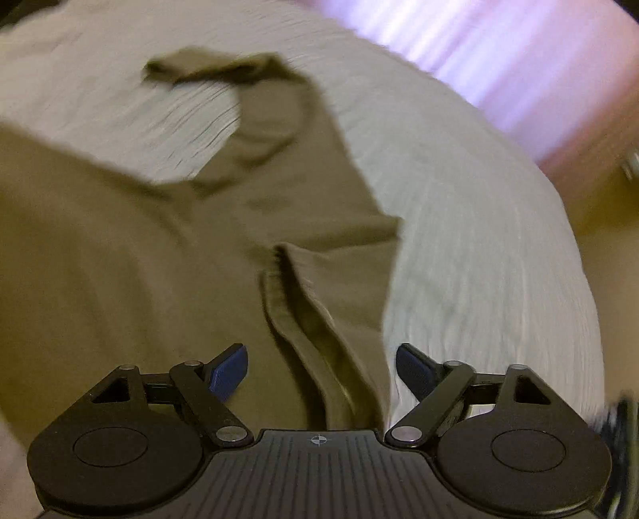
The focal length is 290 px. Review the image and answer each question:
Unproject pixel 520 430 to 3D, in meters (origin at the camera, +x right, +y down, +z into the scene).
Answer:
(0.050, 0.037, 0.050)

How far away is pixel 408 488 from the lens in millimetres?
42

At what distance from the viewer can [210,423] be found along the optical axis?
0.06m

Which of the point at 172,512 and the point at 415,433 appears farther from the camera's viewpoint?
the point at 415,433

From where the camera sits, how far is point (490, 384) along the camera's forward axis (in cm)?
7.8

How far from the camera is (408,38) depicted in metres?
1.12

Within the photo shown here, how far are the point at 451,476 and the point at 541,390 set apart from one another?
0.05 meters

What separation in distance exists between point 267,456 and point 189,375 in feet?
0.15

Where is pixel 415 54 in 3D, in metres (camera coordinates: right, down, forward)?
(0.549, -1.185, 1.178)

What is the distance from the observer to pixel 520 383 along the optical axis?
7.4 centimetres

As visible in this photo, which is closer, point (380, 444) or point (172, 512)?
point (172, 512)

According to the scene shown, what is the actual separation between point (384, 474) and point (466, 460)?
0.058 ft

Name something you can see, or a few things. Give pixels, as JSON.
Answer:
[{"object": "tan garment", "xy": [167, 256]}, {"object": "striped bedsheet", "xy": [471, 256]}, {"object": "sleeve", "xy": [256, 87]}]

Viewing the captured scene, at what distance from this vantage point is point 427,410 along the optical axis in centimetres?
6.7

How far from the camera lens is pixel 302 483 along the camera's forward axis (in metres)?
0.04

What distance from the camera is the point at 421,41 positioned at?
3.635 ft

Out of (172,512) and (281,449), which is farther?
(281,449)
